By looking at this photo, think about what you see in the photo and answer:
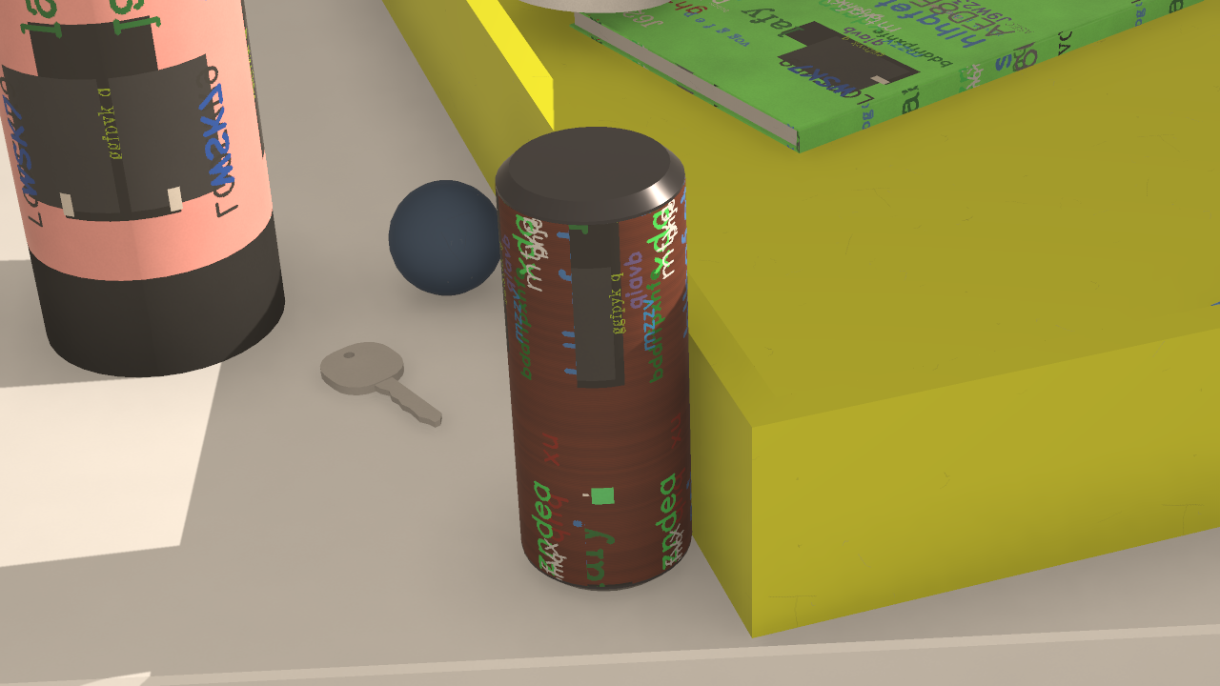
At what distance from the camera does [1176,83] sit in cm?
91.2

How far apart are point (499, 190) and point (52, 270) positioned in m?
0.227

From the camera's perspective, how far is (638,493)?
616 millimetres

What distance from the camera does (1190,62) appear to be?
0.929 metres

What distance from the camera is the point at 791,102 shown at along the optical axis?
2.906 ft

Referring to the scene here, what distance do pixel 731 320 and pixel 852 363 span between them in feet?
0.167

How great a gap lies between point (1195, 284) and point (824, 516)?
23.9 centimetres

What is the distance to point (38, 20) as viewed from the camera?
2.222 feet

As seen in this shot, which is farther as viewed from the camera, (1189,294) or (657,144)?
(1189,294)

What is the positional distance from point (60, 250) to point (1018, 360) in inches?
13.13

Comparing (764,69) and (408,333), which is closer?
(408,333)

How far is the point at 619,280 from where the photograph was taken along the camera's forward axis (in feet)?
1.889

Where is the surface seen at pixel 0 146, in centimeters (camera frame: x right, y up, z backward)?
(-26.3, 8.5, -90.8)

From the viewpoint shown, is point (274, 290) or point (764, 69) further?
point (764, 69)

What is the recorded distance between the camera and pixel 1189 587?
63.0 cm

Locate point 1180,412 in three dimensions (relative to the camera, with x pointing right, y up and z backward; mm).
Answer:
(169, -20, -623)

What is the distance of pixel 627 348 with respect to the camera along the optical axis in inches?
23.16
